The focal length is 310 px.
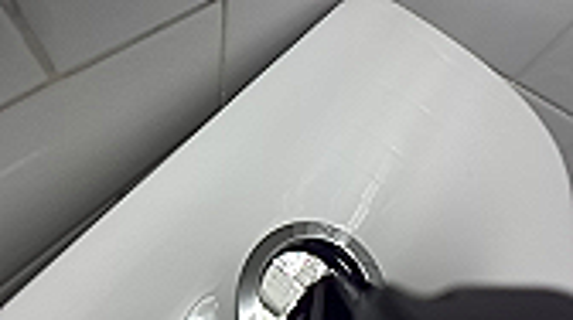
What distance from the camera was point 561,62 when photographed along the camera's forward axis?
247 mm

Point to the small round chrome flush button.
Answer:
(291,274)

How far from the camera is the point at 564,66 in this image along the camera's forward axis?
24.3 cm
